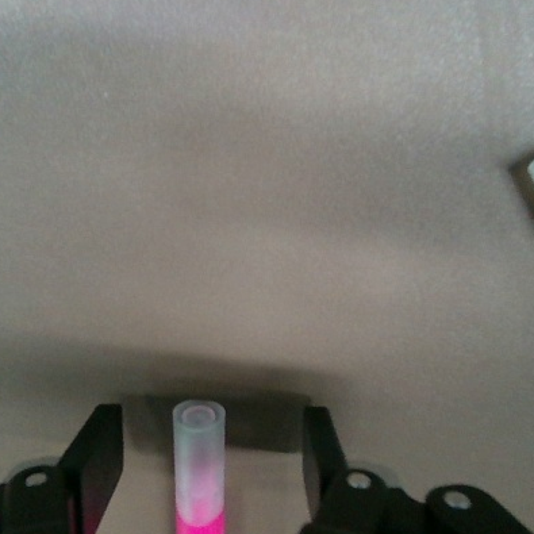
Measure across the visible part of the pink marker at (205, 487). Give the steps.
Physical size ≈ 1.5 cm
Edges: (175, 487), (223, 487)
Size in the image = 223 − 175 = 48 px
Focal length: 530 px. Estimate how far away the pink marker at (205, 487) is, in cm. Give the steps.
Depth = focal length × physical size ÷ size in the image = 530 × 1.5 ÷ 48 = 16.6 cm
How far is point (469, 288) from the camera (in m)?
0.14
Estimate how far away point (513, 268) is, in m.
0.14
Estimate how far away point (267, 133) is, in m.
0.13
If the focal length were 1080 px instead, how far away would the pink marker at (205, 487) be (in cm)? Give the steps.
Depth = focal length × physical size ÷ size in the image = 1080 × 1.5 ÷ 48 = 33.8 cm
